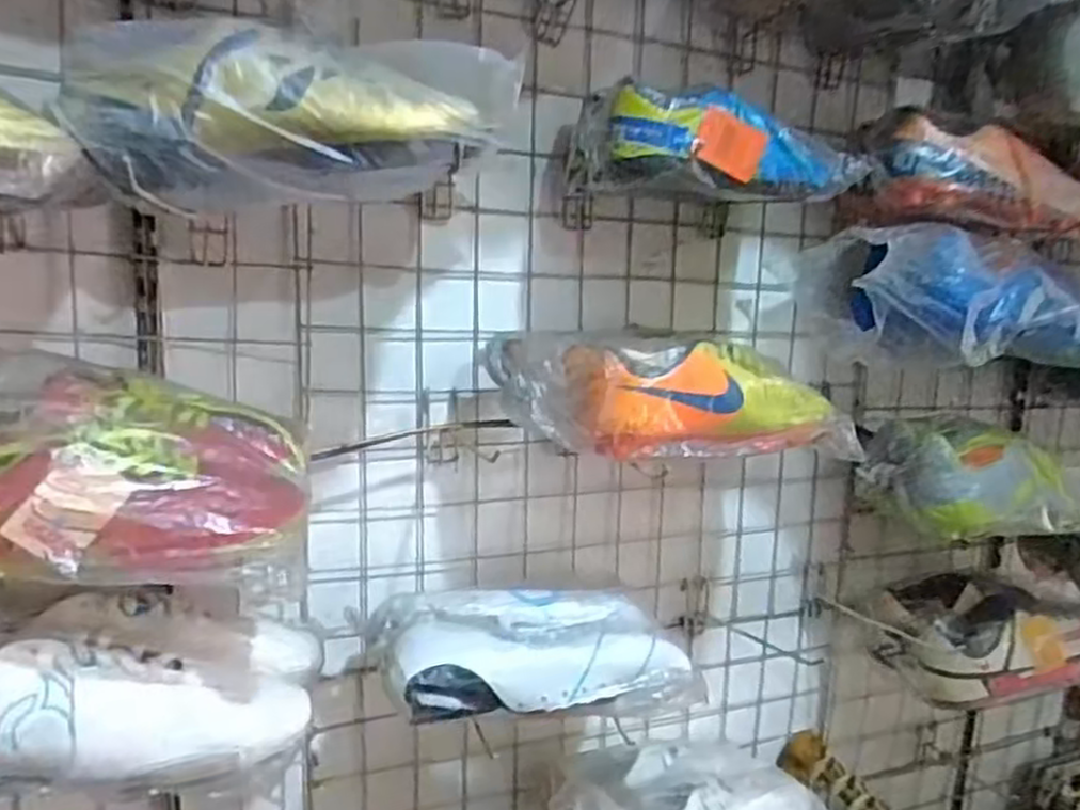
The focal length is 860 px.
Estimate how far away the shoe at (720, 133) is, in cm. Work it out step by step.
Edge pixels: (567, 149), (872, 168)
Physical size across the view ≈ 24.3 cm
Size in the image = √((872 - 567)² + (168 - 149)²) = 306 px
Distance from the camera = focal length × physical size / size in the image = 860 × 24.3 / 306 = 68.3 cm
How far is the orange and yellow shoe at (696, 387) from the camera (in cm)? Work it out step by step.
Edge pixels: (500, 404), (830, 401)
Physical size across the view ≈ 27.2 cm
Size in the image = √((830 - 500)² + (404 - 401)²) = 330 px
Distance from the camera = focal length × physical size / size in the image = 860 × 27.2 / 330 = 70.9 cm
